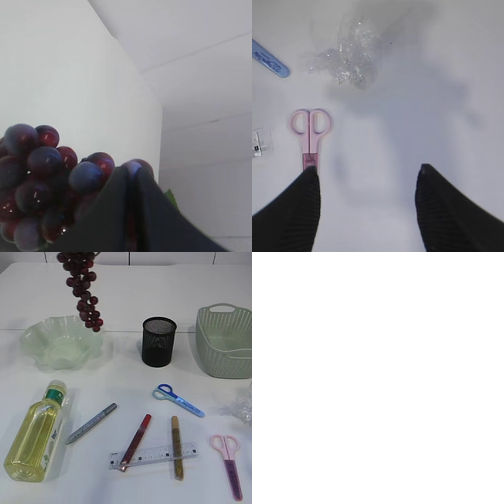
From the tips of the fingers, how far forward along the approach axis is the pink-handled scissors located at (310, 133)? 191 mm.
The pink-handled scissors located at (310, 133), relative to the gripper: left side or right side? Left.
